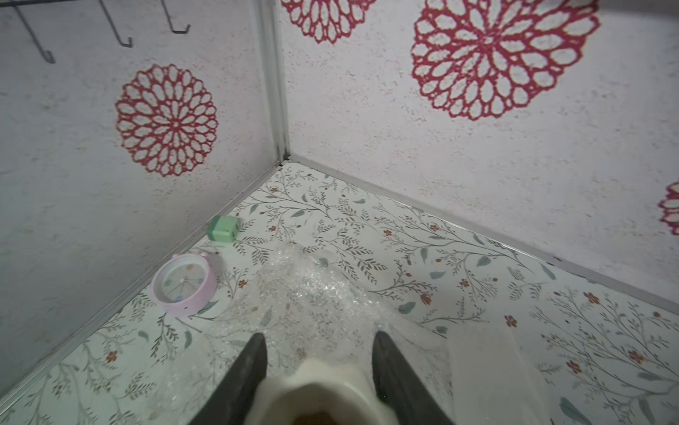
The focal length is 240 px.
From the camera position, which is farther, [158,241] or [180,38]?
[158,241]

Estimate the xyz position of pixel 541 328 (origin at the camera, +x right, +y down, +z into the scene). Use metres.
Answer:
(0.309, 0.156, 0.333)

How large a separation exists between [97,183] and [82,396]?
255 mm

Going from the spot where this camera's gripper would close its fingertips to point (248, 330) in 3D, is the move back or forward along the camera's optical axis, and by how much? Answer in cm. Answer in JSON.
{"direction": "forward", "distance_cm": 23.7}

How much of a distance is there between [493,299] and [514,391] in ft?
0.507

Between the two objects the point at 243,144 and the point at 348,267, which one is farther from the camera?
the point at 243,144

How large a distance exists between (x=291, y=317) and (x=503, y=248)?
0.382m

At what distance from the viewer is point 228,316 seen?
34.6 cm

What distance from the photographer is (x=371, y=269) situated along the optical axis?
39.7cm

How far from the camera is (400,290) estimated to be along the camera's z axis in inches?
14.60

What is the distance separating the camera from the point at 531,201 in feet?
1.331

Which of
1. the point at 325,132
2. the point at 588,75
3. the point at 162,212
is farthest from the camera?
the point at 325,132

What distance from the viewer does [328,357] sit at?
1.016 ft

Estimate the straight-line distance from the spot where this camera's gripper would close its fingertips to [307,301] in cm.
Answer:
27.8

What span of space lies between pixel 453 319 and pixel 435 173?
9.79 inches

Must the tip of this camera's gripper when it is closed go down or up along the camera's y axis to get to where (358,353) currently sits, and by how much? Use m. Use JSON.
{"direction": "down", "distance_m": 0.126}

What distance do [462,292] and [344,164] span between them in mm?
337

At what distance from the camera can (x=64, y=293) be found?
0.350m

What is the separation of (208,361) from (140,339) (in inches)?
4.18

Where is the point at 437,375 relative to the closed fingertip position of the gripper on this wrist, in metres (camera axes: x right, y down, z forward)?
(0.143, 0.143, 0.201)

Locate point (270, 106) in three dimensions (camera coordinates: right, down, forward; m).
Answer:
(-0.123, -0.228, 0.555)

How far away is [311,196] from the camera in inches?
20.38

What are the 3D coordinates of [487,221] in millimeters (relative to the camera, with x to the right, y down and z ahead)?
(324, 21, 466)

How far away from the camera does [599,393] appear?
28.4 cm

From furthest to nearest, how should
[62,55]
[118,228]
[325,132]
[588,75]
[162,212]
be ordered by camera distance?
1. [325,132]
2. [162,212]
3. [118,228]
4. [588,75]
5. [62,55]

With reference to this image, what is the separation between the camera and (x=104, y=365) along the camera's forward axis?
0.307 meters

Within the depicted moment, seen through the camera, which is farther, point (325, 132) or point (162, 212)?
point (325, 132)
